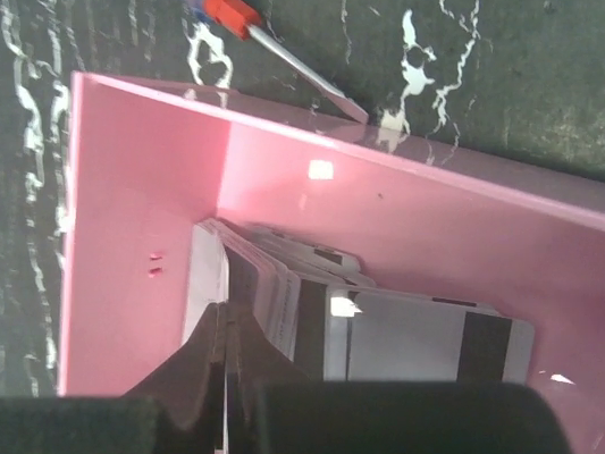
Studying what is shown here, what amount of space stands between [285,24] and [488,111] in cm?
8.4

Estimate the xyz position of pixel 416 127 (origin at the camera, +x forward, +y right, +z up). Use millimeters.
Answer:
(171, 37, 33)

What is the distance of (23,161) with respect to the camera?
0.325m

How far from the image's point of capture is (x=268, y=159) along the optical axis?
20.1cm

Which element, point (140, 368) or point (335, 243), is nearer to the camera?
point (335, 243)

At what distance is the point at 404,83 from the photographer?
0.563 feet

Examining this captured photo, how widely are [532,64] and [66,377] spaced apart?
7.58 inches

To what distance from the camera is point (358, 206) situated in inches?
7.16

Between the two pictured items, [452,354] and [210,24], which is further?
[210,24]

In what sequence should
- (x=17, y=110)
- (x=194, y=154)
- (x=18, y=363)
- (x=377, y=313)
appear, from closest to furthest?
(x=377, y=313)
(x=194, y=154)
(x=17, y=110)
(x=18, y=363)

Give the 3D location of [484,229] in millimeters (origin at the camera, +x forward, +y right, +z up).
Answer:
(159, 55, -1)

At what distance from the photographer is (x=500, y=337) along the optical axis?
0.157 meters

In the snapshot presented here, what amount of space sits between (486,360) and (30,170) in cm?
30.5

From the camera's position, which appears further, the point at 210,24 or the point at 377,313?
the point at 210,24

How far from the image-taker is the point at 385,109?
17.6cm

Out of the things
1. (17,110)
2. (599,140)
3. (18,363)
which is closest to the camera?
(599,140)

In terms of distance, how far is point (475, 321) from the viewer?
6.27 inches

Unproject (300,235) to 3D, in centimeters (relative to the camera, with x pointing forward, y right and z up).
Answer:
(19.7, -0.1, -0.4)

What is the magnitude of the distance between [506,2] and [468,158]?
53mm

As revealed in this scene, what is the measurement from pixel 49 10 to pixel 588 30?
0.276 m

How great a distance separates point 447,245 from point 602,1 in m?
0.076

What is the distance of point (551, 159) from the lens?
5.95 inches

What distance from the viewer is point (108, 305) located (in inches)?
7.39
